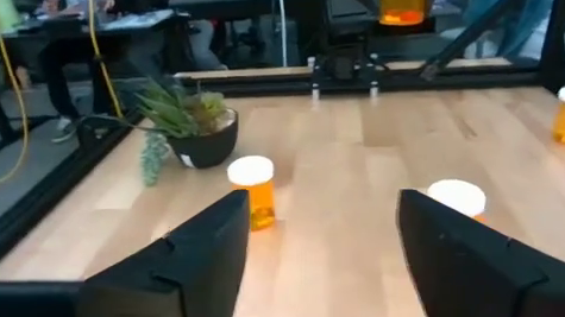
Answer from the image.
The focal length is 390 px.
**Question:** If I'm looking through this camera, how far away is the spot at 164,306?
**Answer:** From where the picture was taken, the spot at 164,306 is about 5.7 centimetres away.

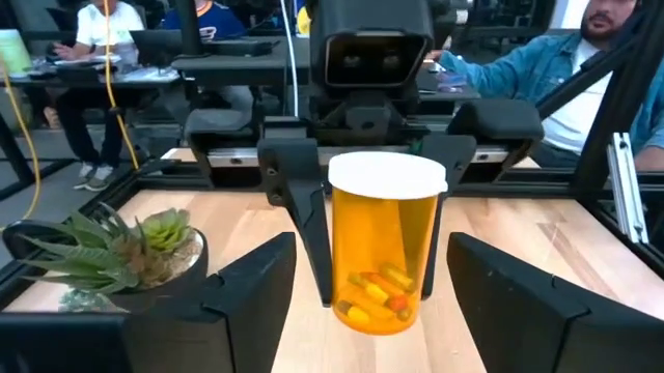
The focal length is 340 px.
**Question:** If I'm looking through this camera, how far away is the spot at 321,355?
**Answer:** From where the picture was taken, the spot at 321,355 is about 29.6 centimetres away.

